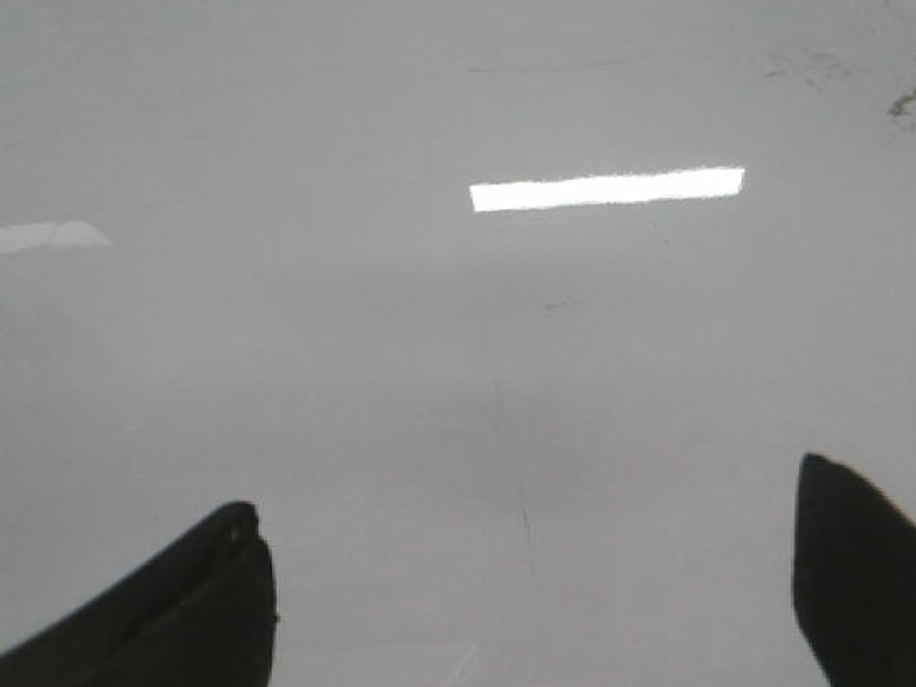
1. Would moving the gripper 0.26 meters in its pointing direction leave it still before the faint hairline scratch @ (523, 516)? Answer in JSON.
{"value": false}
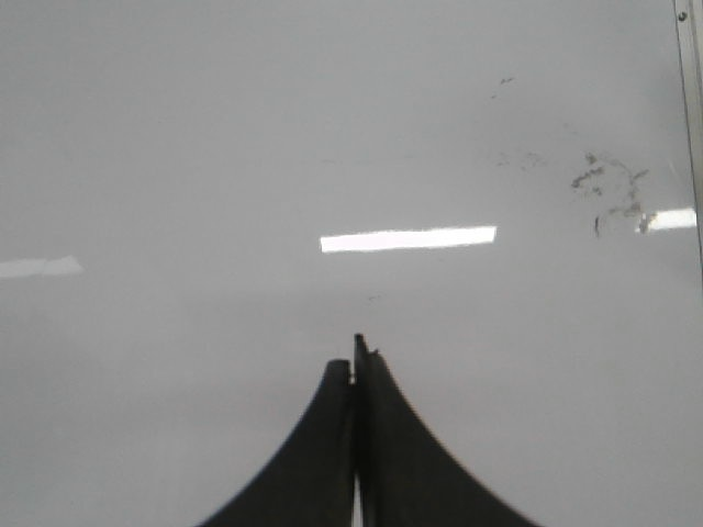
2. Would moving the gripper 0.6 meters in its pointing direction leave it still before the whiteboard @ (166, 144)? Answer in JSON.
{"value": false}
